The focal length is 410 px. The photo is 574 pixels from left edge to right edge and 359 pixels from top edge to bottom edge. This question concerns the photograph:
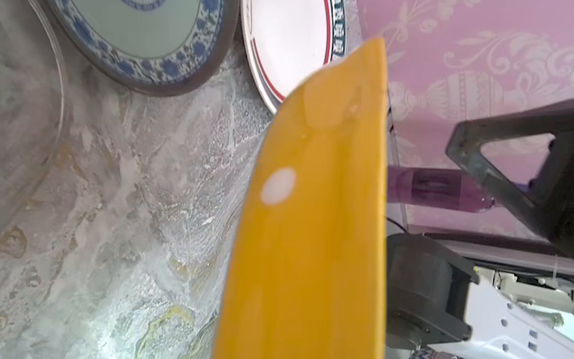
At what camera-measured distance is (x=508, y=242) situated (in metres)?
0.692

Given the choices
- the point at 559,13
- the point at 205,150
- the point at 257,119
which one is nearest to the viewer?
the point at 205,150

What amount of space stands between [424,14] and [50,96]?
0.490 meters

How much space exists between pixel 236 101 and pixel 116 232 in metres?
0.138

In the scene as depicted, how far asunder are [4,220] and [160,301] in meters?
0.115

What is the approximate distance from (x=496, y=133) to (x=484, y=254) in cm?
57.7

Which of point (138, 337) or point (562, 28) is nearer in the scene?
point (138, 337)

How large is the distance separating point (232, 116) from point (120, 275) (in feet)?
0.463

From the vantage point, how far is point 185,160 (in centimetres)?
28.1

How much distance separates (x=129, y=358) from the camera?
0.252 m

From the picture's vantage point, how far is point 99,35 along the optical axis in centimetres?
21.2

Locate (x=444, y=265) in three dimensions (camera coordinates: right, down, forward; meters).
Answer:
(0.131, 0.067, 0.355)

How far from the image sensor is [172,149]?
27.0 cm

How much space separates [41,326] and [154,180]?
0.098 meters

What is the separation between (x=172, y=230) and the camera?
27.5 centimetres

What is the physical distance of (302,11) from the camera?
39.1cm

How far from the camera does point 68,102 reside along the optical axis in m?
0.205

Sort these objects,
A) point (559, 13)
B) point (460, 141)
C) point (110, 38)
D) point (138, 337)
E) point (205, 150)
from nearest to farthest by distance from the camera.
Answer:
point (460, 141) → point (110, 38) → point (138, 337) → point (205, 150) → point (559, 13)

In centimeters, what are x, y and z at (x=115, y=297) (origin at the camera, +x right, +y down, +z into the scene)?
(-10.4, 6.6, 23.9)

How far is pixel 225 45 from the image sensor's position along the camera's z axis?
0.282m

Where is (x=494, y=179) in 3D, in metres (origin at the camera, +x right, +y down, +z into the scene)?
(0.095, 0.000, 0.196)

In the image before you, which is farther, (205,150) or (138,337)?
(205,150)

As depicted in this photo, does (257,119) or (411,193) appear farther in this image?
(411,193)
